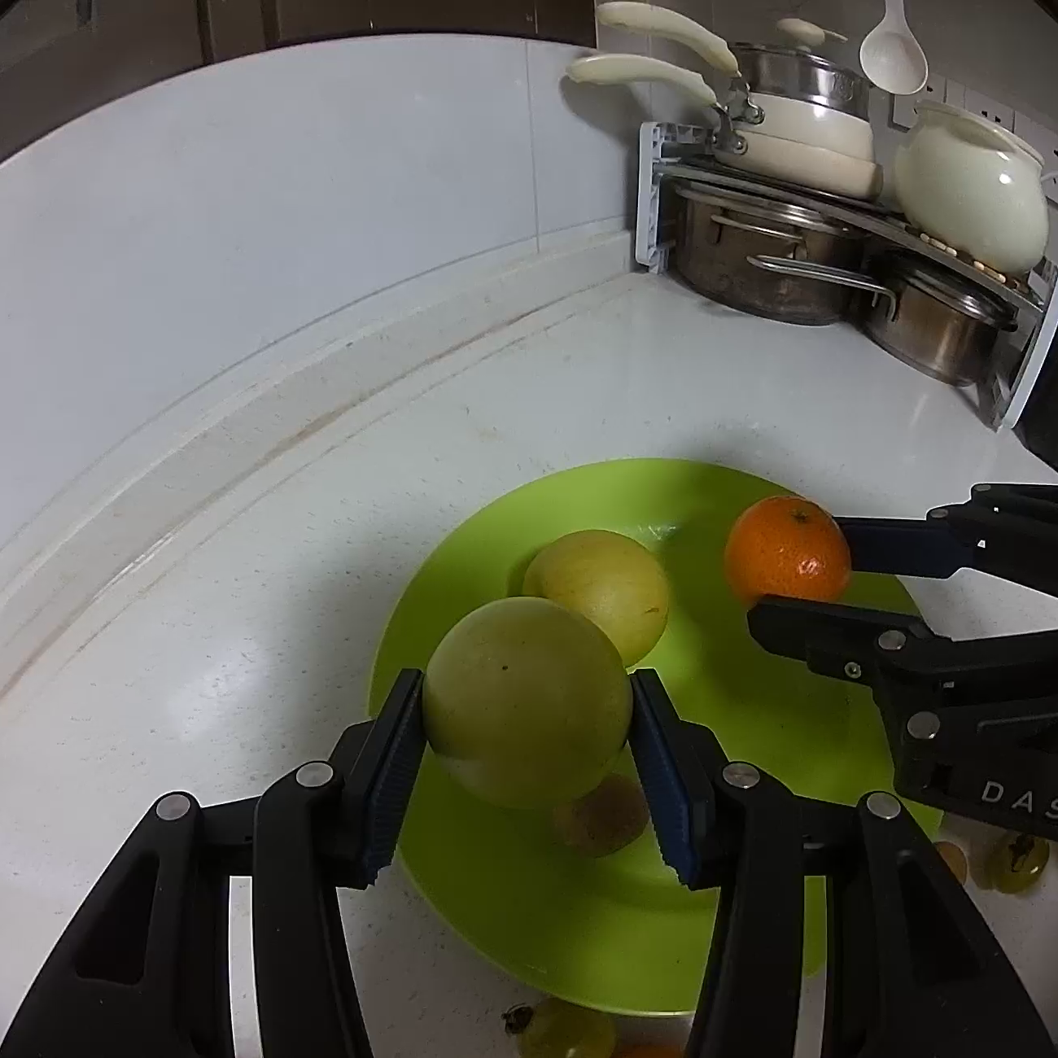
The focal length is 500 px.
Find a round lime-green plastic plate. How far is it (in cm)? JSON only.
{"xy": [611, 934], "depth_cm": 11.0}
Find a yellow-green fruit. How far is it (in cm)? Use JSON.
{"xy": [602, 574], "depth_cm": 14.9}
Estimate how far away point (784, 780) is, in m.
0.143
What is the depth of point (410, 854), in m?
0.124
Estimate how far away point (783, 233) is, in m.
0.306
